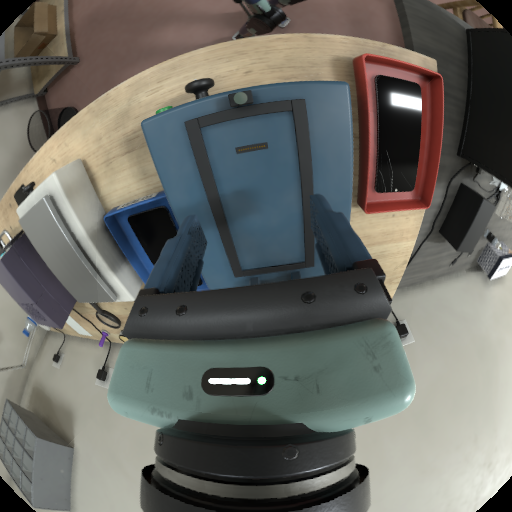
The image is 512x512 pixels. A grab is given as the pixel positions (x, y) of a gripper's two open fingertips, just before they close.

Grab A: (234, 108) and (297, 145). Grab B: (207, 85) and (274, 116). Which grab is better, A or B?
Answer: B

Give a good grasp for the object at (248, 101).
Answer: [[239, 81], [243, 118]]

